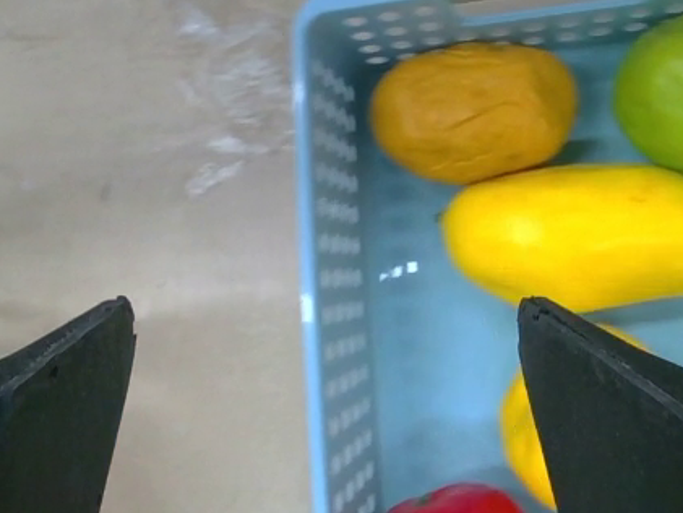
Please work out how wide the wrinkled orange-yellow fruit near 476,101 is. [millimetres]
about 60 millimetres

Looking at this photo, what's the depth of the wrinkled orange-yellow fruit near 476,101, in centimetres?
about 29.4 centimetres

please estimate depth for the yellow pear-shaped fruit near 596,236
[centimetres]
about 27.8 centimetres

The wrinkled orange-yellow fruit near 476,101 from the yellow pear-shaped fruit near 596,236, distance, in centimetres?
about 7.3 centimetres

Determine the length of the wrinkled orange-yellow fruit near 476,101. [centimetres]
about 8.8 centimetres

